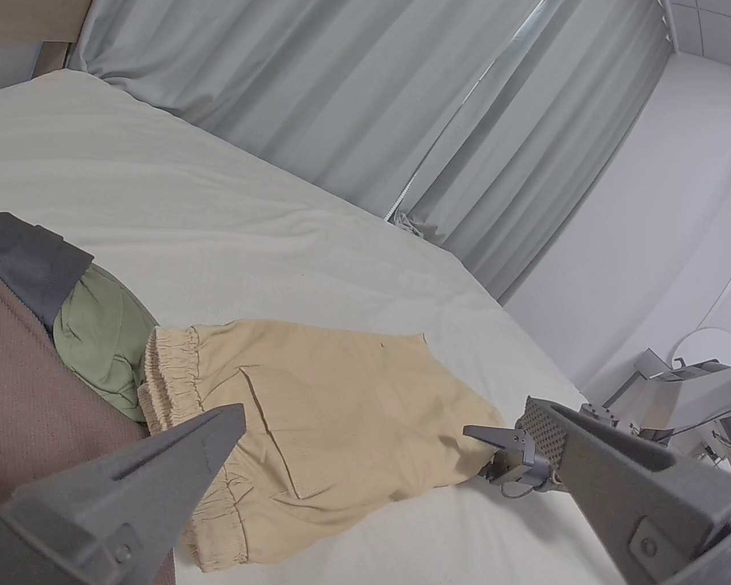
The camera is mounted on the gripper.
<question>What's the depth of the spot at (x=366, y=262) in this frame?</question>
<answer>Depth: 772 millimetres.</answer>
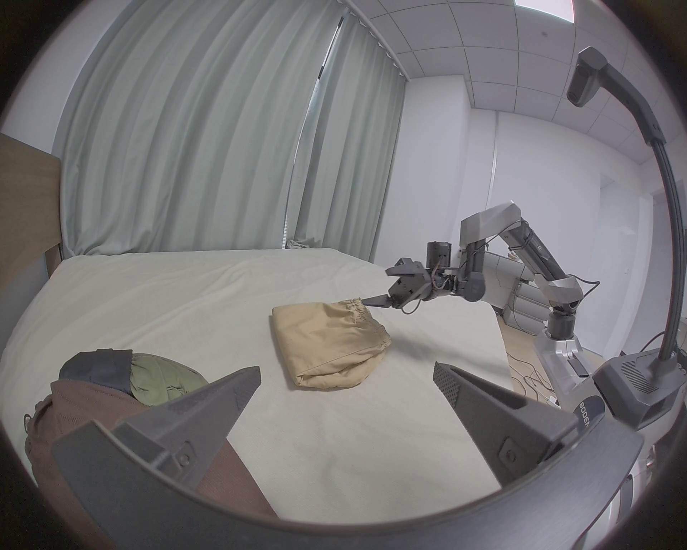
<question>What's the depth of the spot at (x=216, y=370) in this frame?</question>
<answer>Depth: 265 millimetres.</answer>
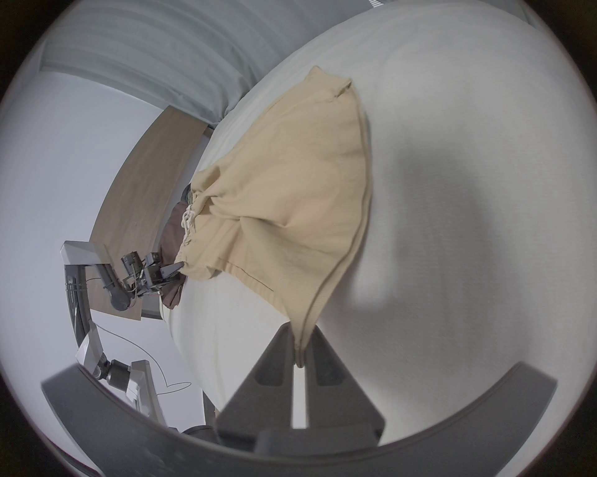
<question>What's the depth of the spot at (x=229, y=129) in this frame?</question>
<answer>Depth: 613 millimetres.</answer>
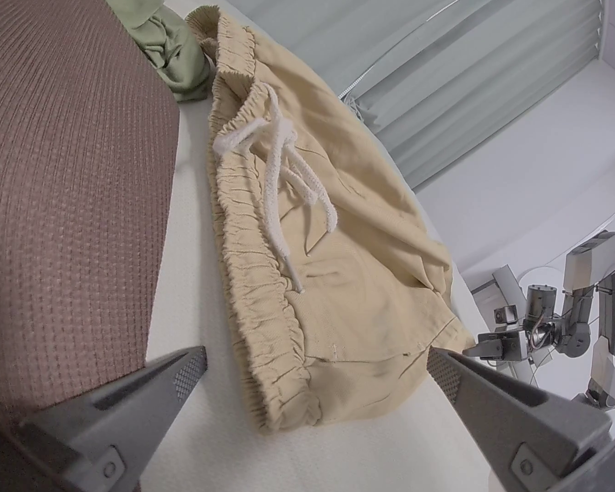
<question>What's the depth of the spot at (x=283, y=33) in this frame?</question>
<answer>Depth: 834 millimetres.</answer>
